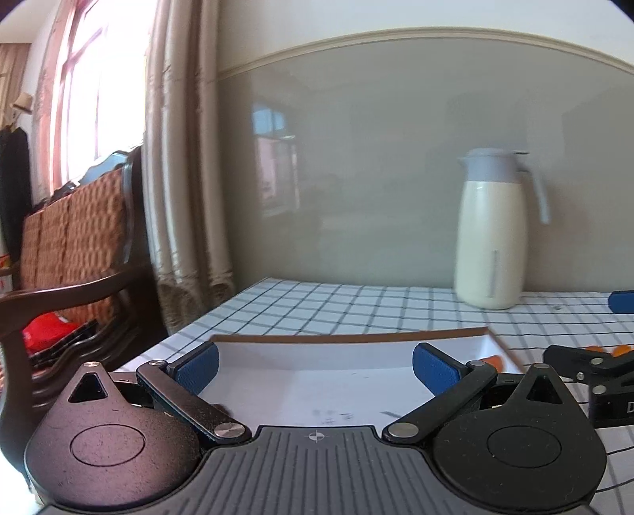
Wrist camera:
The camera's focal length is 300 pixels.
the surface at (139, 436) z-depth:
2.0in
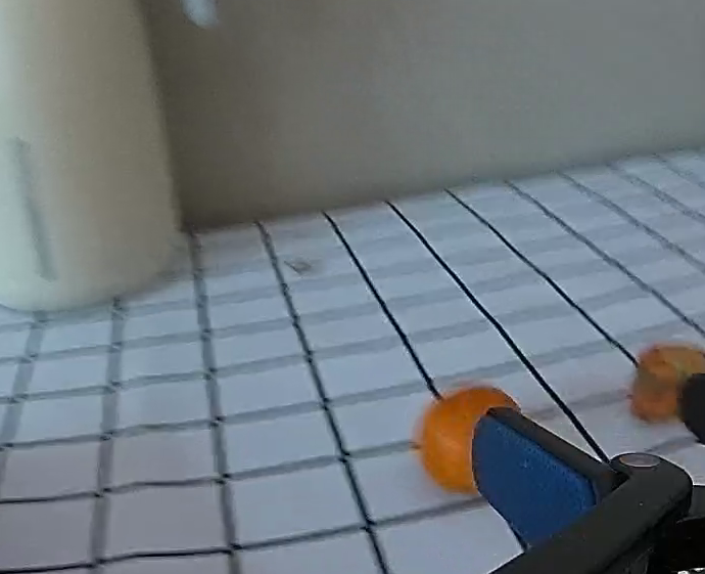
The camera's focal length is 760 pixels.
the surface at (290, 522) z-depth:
10.5in
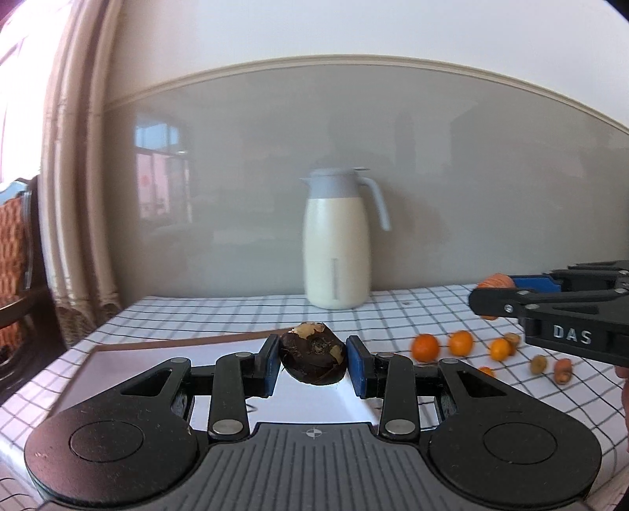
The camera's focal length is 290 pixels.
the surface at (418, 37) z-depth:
21.5in
